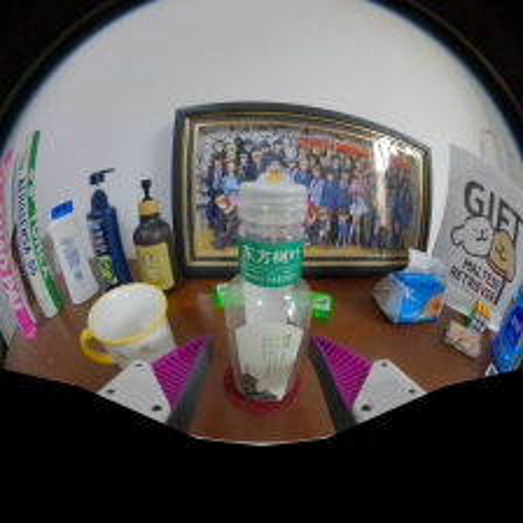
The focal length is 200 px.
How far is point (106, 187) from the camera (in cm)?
37.7
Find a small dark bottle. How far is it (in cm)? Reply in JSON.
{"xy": [152, 239], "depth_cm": 28.9}
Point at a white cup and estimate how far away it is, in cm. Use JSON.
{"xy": [131, 323], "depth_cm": 20.8}
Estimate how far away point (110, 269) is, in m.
0.289
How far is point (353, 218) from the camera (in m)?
0.381
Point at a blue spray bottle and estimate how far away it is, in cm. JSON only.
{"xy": [101, 220], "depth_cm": 25.0}
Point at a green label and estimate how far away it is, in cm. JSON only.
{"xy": [260, 265], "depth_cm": 11.4}
